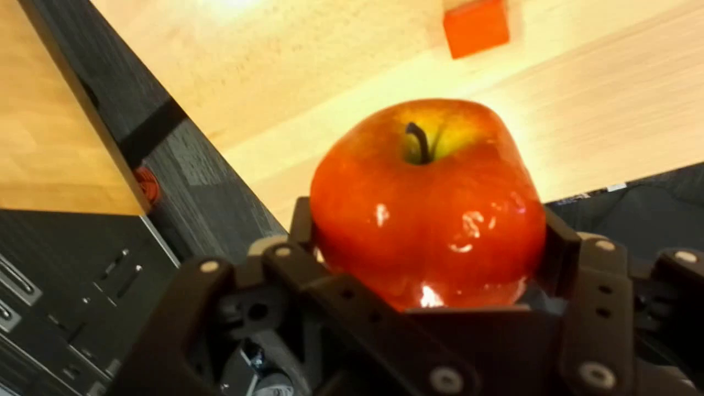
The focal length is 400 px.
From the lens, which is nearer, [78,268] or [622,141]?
[622,141]

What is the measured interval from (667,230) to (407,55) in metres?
1.207

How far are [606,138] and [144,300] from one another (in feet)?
5.482

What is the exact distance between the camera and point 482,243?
0.390 feet

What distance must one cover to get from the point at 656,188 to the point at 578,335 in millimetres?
1491

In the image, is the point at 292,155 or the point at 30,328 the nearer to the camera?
the point at 292,155

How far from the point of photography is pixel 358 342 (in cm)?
7.8

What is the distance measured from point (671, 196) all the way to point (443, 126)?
1436 millimetres

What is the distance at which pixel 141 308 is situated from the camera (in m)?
1.544

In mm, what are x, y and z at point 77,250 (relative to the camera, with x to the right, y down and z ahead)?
(-875, 161, 1283)

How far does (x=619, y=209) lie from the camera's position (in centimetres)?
126.1

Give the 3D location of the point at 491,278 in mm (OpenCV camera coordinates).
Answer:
(42, 24, 123)

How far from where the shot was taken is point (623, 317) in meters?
0.083

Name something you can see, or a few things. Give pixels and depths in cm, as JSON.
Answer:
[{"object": "red-orange apple", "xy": [423, 219], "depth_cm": 12.1}]

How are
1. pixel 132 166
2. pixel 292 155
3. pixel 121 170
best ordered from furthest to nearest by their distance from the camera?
pixel 132 166 > pixel 121 170 > pixel 292 155

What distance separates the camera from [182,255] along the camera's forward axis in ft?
6.734

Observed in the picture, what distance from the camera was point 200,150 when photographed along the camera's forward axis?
5.139ft

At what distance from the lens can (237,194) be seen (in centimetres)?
168.7
